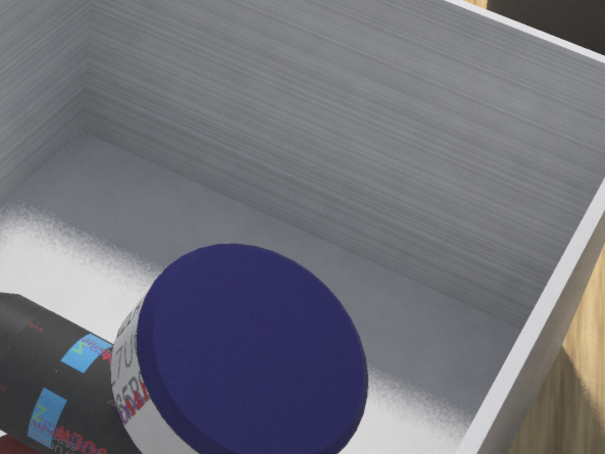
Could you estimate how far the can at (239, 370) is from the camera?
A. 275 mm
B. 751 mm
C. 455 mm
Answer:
C. 455 mm
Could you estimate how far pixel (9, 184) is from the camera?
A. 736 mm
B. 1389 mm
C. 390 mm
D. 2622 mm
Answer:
A. 736 mm
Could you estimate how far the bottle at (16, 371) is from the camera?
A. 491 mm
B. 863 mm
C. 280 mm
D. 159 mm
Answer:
A. 491 mm
